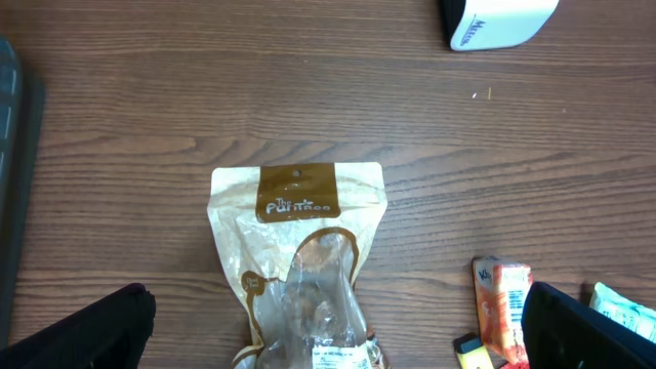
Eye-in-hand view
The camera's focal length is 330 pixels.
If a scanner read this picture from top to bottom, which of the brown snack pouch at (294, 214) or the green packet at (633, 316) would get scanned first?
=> The brown snack pouch
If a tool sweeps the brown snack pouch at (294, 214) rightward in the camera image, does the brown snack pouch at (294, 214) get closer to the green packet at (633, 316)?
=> Yes
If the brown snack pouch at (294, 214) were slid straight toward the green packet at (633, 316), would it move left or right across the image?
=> Right
